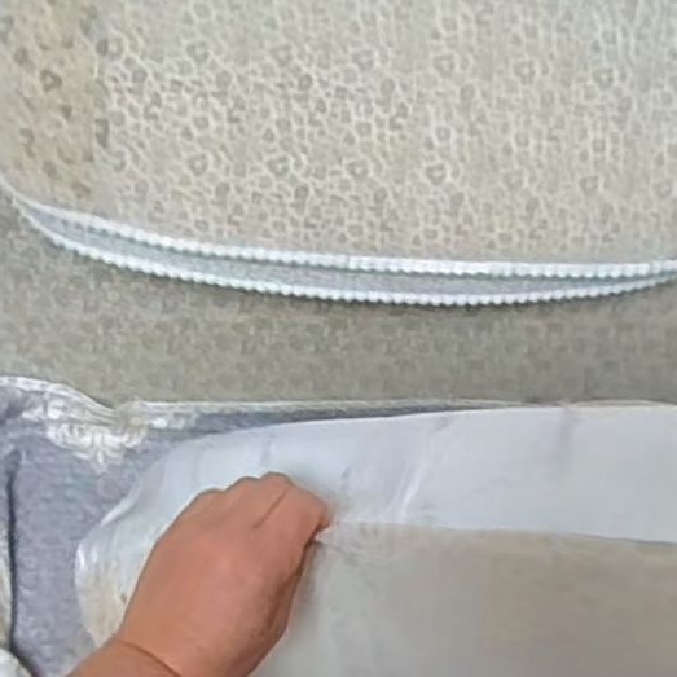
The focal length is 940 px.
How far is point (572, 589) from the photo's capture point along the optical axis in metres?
0.37

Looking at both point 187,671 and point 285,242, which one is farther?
point 285,242

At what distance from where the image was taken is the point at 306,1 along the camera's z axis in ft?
2.44

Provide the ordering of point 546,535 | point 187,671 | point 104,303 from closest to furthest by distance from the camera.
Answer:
point 546,535, point 187,671, point 104,303

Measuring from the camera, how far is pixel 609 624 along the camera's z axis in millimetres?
362

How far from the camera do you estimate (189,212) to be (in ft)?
2.52

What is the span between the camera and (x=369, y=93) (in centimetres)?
74.5

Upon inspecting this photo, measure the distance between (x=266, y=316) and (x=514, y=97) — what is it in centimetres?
39.7

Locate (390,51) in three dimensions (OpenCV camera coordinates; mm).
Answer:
(40, -215, 743)

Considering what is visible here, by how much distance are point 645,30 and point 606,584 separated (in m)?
0.53

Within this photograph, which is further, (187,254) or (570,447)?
(187,254)

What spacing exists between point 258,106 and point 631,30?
29.3 centimetres

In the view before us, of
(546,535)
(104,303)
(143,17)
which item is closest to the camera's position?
(546,535)

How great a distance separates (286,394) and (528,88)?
49.8 centimetres

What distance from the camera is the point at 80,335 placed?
1.05m

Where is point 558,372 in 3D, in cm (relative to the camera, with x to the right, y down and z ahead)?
(25.9, 4.1, 109.7)

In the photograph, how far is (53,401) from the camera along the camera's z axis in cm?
111.5

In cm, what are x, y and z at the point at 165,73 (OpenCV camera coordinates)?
(-12.9, -19.6, 74.0)

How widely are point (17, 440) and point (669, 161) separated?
764 mm

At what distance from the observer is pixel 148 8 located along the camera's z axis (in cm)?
74.1

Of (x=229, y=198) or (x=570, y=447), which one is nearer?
(x=570, y=447)

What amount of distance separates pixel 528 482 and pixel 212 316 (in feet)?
2.17

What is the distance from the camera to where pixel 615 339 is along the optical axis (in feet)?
3.51
